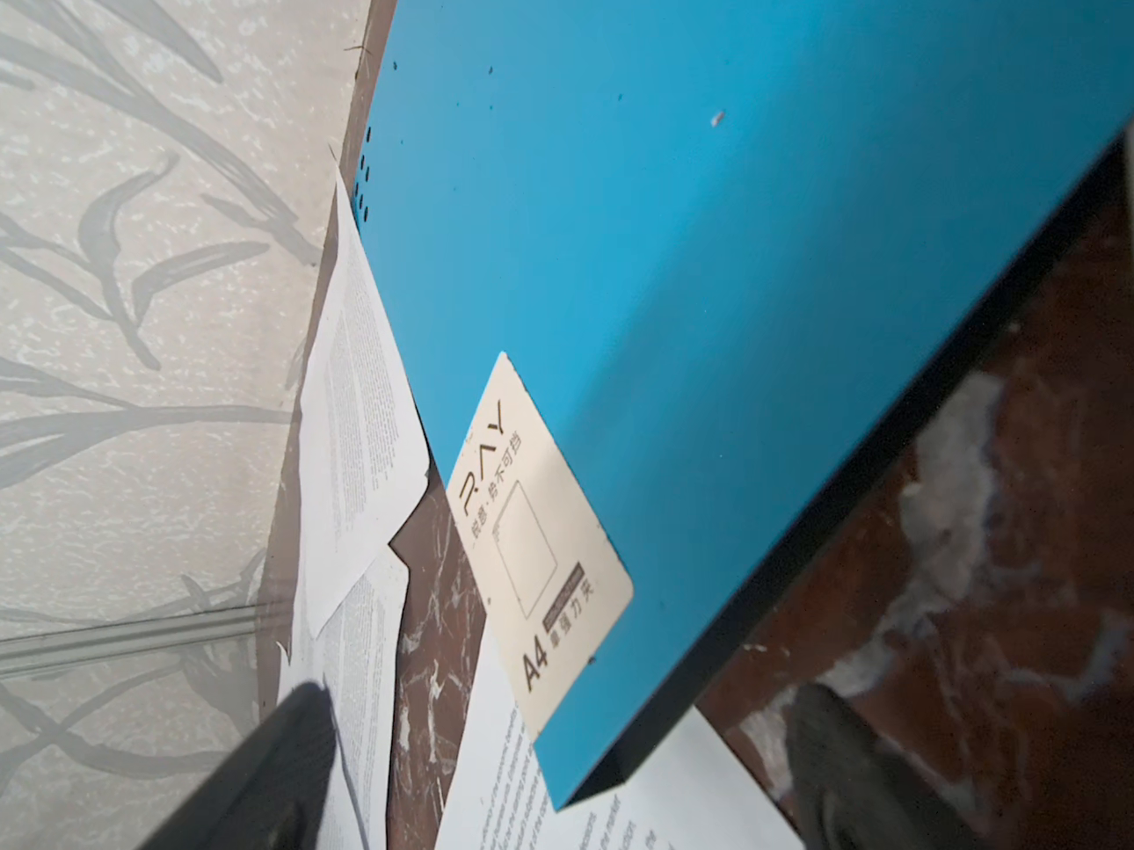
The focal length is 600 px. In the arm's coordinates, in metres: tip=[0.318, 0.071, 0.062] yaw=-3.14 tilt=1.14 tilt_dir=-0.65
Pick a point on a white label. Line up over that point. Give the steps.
White label: pixel (554, 581)
Spot straight below the gripper: (736, 660)
Error right in the image ≈ -0.042 m
Error up in the image ≈ 0.008 m
Image right, in the arm's axes = (cos(yaw), sin(yaw)) = (cos(-3.14), sin(-3.14)) = (-1.000, -0.002)
Image up, in the arm's axes = (-sin(yaw), cos(yaw)) = (0.002, -1.000)
Move = error right × image right + error up × image up = -0.042 × (-1.000, -0.002) + 0.008 × (0.002, -1.000) = (0.042, -0.008) m
New position = tip + move = (0.318, 0.071) + (0.042, -0.008) = (0.360, 0.063) m
Length of the move = √(0.042² + (-0.008)²) = 0.043 m
Lined up to begin with (within 0.02 m)? 0.043 ≥ 0.02, so no
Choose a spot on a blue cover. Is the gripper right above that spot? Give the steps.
Blue cover: pixel (923, 13)
Spot straight below the gripper: (736, 660)
Error right in the image ≈ 0.045 m
Error up in the image ≈ 0.097 m
Image right, in the arm's axes = (cos(yaw), sin(yaw)) = (cos(-3.14), sin(-3.14)) = (-1.000, -0.002)
Image up, in the arm's axes = (-sin(yaw), cos(yaw)) = (0.002, -1.000)
Move = error right × image right + error up × image up = 0.045 × (-1.000, -0.002) + 0.097 × (0.002, -1.000) = (-0.045, -0.097) m
New position = tip + move = (0.318, 0.071) + (-0.045, -0.097) = (0.273, -0.026) m
Length of the move = √((-0.045)² + (-0.097)²) = 0.107 m
Lined up (within 0.02 m)? 0.107 ≥ 0.02, so no
